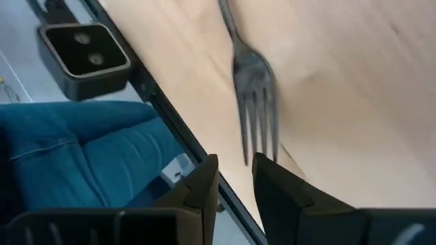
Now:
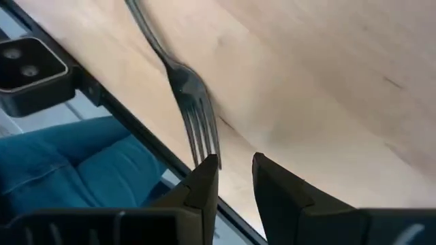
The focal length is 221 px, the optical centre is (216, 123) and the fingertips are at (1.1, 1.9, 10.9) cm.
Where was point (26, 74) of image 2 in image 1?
[93, 61]
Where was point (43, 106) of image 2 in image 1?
[97, 94]
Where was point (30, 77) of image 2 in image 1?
[95, 65]
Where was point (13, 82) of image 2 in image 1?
[79, 67]
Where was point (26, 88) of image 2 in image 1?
[92, 76]
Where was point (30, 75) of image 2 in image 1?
[96, 63]
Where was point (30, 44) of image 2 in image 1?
[99, 31]
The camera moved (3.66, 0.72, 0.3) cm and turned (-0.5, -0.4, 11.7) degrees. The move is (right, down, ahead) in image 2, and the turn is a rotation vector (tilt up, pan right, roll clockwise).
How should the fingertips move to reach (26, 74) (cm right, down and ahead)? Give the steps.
In image 1: (93, 61)
Lens distortion: small
Corrected for the turn = (93, 61) rotated by (0.5, 0.4, -11.7) degrees = (85, 85)
Disparity in x = 85 − 26 = 59 px
Pixels from centre = 85 − 216 = -131 px
Depth = (focal length × move right − pixels from centre × move ahead) ÷ disparity = (221 × 3.66 − (-131) × 0.3) ÷ 59 = (808.86 − (-39.3)) ÷ 59 = 848.16 ÷ 59 = 14.4 cm
Right of the camera ≈ -12.6 cm
Down from the camera ≈ -3.2 cm
From the fingertips = (right, down, depth) − fingertips = (-12.6, -3.2, 14.4) − (1.1, 1.9, 10.9) = (-13.7, -5.1, 3.5) cm
Between the fingers? no
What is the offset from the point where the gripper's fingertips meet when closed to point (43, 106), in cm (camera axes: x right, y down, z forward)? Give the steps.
In image 1: (97, 94)
Lens distortion: small
Corrected for the turn = (97, 94) rotated by (0.5, 0.4, -11.7) degrees = (95, 117)
Disparity in x = 95 − 43 = 52 px
Pixels from centre = 95 − 216 = -121 px
Depth = (focal length × move right − pixels from centre × move ahead) ÷ disparity = (221 × 3.66 − (-121) × 0.3) ÷ 52 = (808.86 − (-36.3)) ÷ 52 = 845.16 ÷ 52 = 16.3 cm
Right of the camera ≈ -13.0 cm
Down from the camera ≈ -1.2 cm
From the fingertips = (right, down, depth) − fingertips = (-13.0, -1.2, 16.3) − (1.1, 1.9, 10.9) = (-14.1, -3.1, 5.4) cm
Between the fingers? no
